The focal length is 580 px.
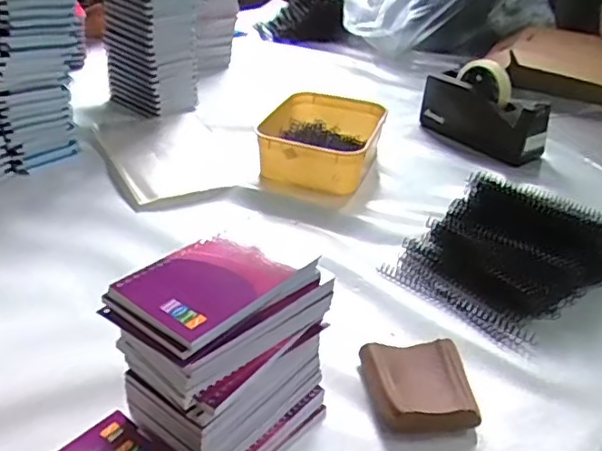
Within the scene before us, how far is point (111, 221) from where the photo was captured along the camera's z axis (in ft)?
2.349

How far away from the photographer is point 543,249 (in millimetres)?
627

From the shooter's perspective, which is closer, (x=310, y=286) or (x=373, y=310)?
(x=310, y=286)

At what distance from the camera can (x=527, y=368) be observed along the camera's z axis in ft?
1.786

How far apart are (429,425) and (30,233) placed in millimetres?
492

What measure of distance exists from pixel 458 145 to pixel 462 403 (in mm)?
591

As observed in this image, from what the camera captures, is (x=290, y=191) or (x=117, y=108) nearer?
(x=290, y=191)

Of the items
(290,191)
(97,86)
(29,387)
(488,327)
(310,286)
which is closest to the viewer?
(310,286)

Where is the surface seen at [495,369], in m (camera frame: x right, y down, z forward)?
(0.181, 0.134, 0.542)

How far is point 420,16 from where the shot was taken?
147.4 cm

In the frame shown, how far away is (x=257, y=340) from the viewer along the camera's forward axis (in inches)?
15.29

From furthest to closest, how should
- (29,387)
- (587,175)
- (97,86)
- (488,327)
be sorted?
(97,86), (587,175), (488,327), (29,387)

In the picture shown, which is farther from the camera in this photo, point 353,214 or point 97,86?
point 97,86

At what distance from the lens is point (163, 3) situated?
0.988 metres

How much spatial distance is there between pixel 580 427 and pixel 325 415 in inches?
8.37

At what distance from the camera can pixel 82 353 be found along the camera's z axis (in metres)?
0.517

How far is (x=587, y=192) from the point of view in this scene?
0.959m

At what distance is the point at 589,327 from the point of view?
590 millimetres

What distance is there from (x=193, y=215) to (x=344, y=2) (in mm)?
938

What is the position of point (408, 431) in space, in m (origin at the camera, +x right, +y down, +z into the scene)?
(0.085, 0.163, 0.460)

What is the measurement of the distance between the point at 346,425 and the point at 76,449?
20.7 cm

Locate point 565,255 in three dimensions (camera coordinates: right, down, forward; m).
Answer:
(0.286, 0.033, 0.628)

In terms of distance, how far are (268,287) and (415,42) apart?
1.101 m
